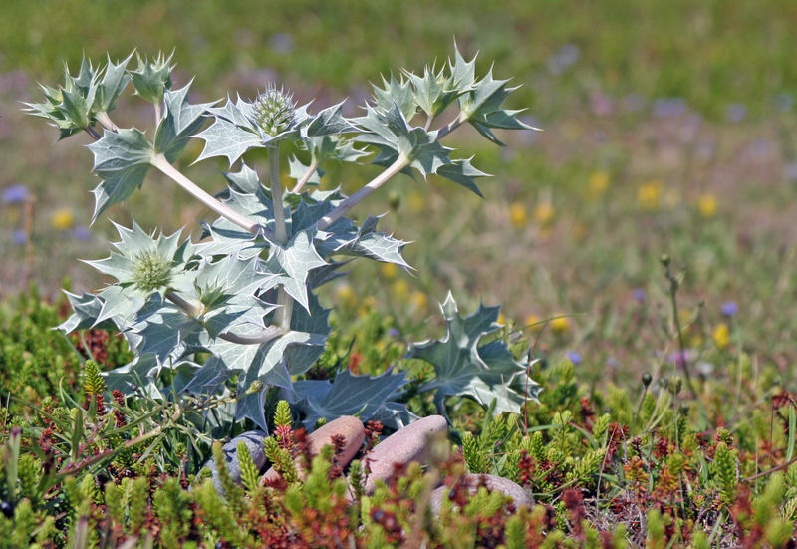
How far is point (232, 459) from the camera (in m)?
2.035
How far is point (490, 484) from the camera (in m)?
1.948
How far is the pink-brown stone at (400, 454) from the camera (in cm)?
204.3
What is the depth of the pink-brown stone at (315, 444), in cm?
203.1
